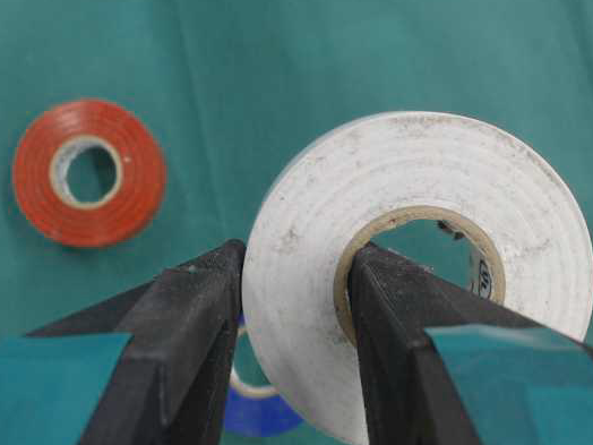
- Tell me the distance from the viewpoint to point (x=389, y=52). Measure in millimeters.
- roughly 396 mm
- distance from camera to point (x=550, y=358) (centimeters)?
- roughly 9.0 cm
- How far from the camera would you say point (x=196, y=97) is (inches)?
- roughly 15.4 in
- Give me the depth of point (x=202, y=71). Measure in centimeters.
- roughly 39.3 cm
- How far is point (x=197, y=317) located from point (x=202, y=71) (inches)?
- roughly 11.6 in
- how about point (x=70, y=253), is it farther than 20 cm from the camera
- yes
